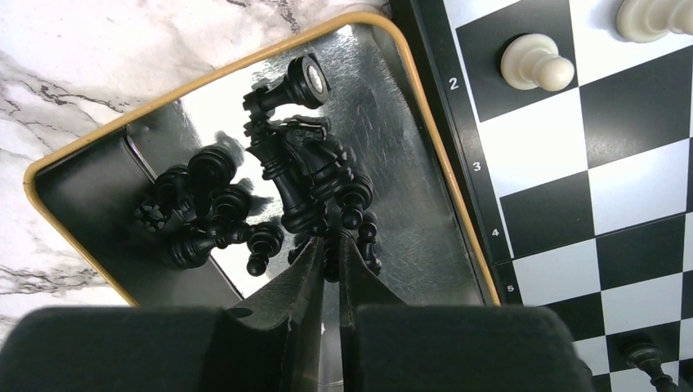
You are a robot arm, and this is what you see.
**Question:** need distance the spot at (474, 177) to the spot at (208, 300)
A. 12.8 cm B. 4.3 cm C. 7.4 cm
**Answer:** A

**Question:** What's the camera's distance to the spot at (474, 177)?
A. 37.2 cm B. 22.0 cm C. 13.0 cm
**Answer:** C

**Question:** How much farther from the camera is the spot at (173, 247) than the spot at (396, 62) (cm)?
**Answer:** 2.5 cm

**Question:** The spot at (42, 260) and the spot at (579, 70): which one is nearer to the camera?
A. the spot at (42, 260) B. the spot at (579, 70)
**Answer:** B

**Question:** Which is closer to the camera if you compare the spot at (208, 300) and the spot at (171, 33)?
A. the spot at (171, 33) B. the spot at (208, 300)
**Answer:** A

